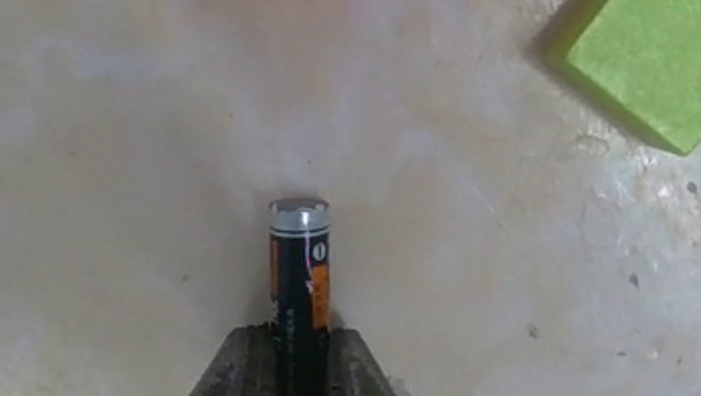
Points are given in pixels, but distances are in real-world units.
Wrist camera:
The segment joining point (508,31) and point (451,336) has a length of 5.2 cm.
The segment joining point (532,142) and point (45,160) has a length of 8.1 cm.
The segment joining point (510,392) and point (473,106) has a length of 5.1 cm.
